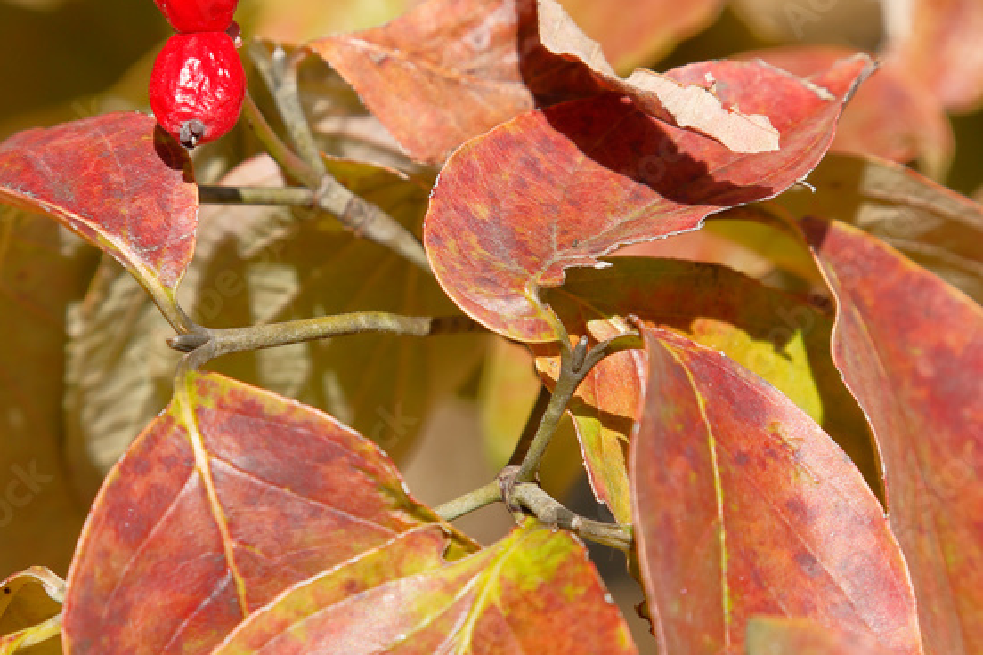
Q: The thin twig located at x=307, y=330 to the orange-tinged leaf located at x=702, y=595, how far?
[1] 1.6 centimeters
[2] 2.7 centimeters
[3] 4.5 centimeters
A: 3
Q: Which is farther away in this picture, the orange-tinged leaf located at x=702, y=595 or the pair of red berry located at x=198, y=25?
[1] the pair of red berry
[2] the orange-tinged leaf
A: 1
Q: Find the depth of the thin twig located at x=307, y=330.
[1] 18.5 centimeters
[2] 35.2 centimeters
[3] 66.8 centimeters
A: 1
